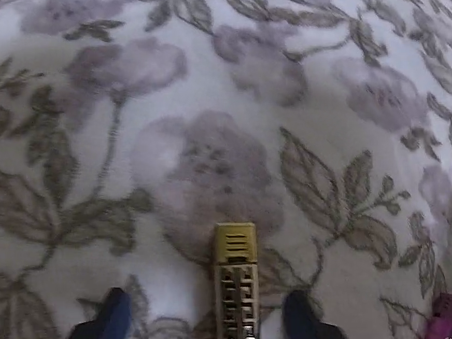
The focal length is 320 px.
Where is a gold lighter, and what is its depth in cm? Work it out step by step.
Location: (240, 327)
Edges: (216, 326), (260, 325)
Size in pixels = sqrt((260 - 216)^2 + (326 - 325)^2) = 44 px
True size: about 1.6 cm
Depth = focal length * true size / size in pixels = 320 * 1.6 / 44 = 11.6 cm
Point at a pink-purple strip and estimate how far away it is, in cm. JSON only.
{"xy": [442, 335], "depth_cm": 12.2}
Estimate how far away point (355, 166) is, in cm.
15.2
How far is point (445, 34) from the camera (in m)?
0.202
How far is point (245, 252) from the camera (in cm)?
11.6
